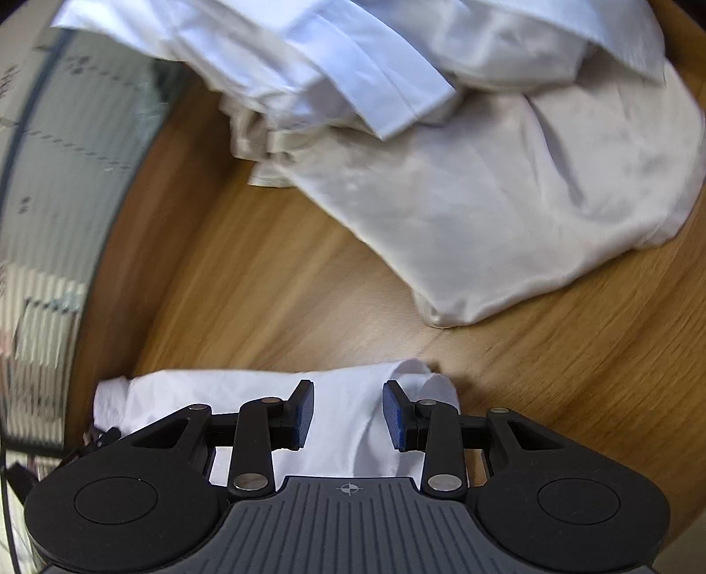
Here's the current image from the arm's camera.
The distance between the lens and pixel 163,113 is 33.6 centimeters.
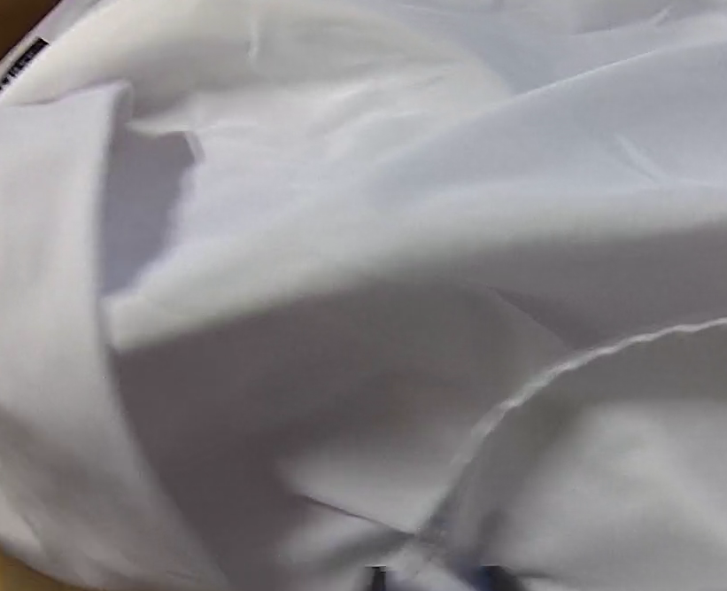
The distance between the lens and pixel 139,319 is 11.9 centimeters.
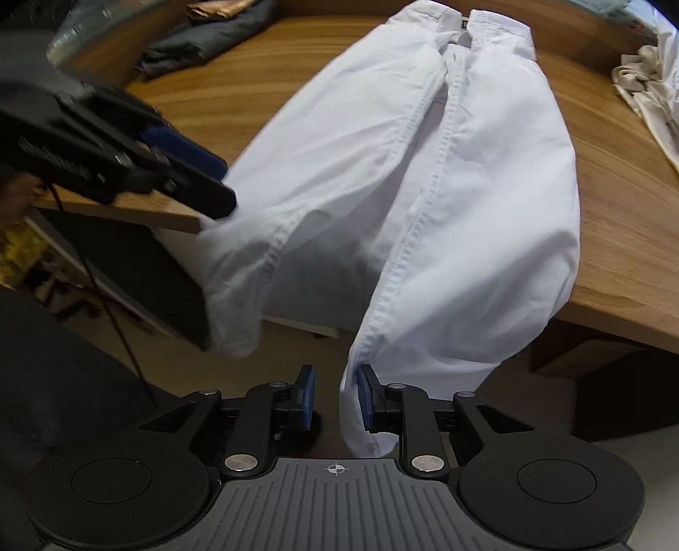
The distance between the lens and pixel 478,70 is 21.6 centimeters.
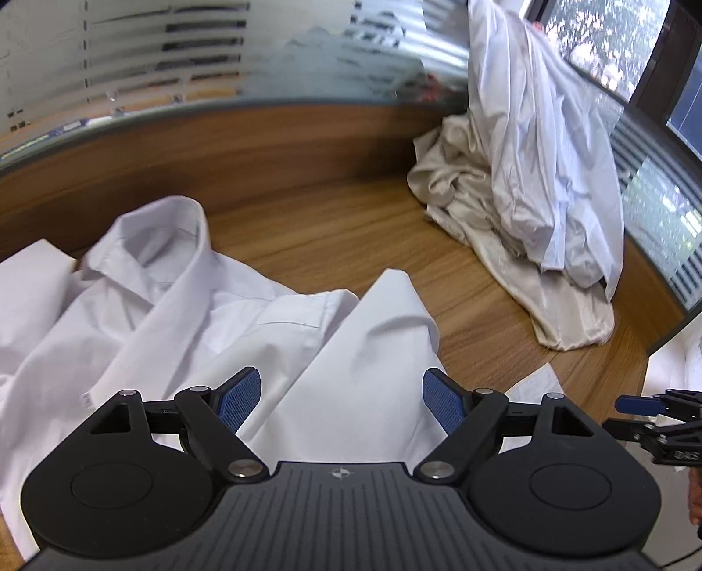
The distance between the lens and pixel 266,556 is 3.9 centimeters.
